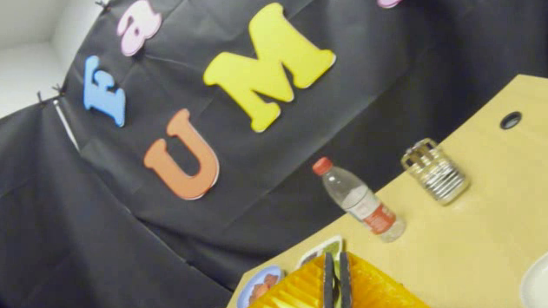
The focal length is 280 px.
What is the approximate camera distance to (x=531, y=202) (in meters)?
0.259

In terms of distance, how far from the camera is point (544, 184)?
255mm

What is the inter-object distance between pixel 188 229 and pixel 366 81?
0.930 meters

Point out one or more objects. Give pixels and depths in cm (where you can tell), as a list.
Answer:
- ribbed glass cup [436, 170]
- small blue plate [258, 285]: 76.6 cm

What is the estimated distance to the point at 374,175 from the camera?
0.847 meters

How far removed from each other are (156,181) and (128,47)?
622mm

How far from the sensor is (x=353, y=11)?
0.702 m

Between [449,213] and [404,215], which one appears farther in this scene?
[404,215]

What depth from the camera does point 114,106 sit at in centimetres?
103.0

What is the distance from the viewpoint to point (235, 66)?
0.864 meters

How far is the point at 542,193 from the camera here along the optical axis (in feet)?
0.815

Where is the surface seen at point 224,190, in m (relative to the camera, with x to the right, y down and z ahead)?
(-0.185, 0.151, 1.003)

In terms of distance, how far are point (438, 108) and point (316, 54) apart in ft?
1.380

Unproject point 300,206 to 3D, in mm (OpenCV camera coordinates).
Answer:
(83, 205, 948)

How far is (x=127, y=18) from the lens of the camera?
35.59 inches

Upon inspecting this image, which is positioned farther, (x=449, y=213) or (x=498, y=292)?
(x=449, y=213)

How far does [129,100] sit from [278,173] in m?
0.687

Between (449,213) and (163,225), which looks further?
(163,225)
